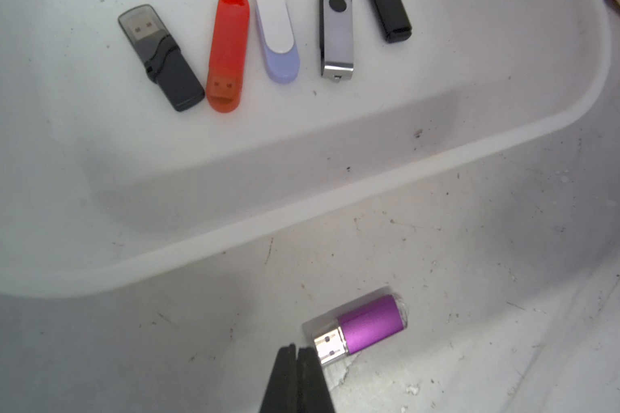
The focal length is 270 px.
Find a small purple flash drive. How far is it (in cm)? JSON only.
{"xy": [376, 320], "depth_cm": 13.6}
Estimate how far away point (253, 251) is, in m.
0.14
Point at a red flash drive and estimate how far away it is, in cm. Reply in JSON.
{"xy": [232, 14], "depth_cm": 14.8}
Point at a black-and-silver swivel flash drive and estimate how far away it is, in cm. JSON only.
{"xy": [335, 4], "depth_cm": 15.7}
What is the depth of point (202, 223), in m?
0.14
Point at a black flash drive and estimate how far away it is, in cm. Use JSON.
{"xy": [168, 69], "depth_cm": 13.8}
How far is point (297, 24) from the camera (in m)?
0.16
